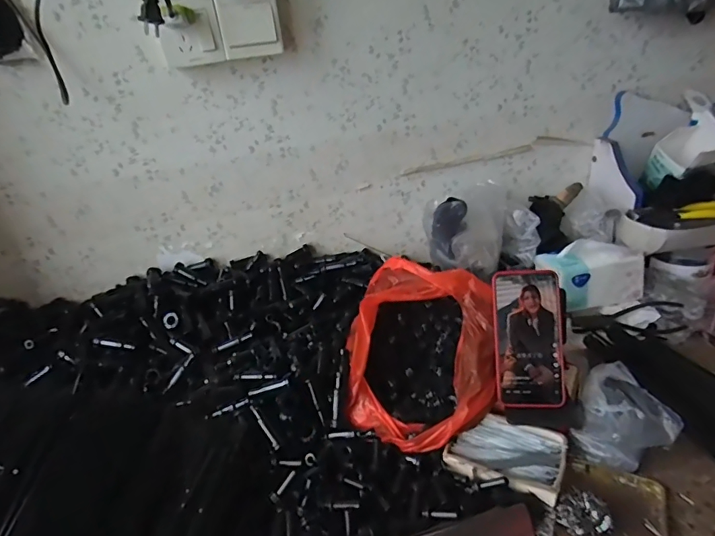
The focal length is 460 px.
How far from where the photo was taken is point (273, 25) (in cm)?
66.7

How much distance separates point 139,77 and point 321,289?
0.445 metres

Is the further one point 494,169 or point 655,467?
point 494,169

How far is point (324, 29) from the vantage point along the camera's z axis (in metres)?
0.723

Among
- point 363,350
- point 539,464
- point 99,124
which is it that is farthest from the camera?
point 99,124

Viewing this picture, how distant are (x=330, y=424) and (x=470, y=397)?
17.7cm

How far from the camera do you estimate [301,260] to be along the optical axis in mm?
860

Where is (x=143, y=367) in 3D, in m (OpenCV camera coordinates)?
(-0.322, 0.151, 0.692)

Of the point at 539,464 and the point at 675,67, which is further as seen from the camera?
the point at 675,67

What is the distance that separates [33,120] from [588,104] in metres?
0.942

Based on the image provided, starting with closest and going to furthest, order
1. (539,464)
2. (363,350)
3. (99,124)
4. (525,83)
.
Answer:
(539,464) → (363,350) → (99,124) → (525,83)

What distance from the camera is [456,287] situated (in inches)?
25.05

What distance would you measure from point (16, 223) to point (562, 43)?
980 millimetres

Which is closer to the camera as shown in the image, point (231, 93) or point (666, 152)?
point (231, 93)

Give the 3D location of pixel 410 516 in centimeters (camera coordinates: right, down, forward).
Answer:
(5.7, 26.8, 49.7)

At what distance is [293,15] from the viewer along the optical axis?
0.705 m

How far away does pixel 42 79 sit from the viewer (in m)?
0.682

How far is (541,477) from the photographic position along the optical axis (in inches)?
20.34

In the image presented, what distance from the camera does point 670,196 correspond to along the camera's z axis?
834mm

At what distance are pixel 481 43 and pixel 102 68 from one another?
0.604 m

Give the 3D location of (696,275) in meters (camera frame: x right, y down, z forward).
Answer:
(0.566, 0.013, 0.768)

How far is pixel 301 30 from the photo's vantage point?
2.349 ft

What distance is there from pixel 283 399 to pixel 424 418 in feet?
0.577
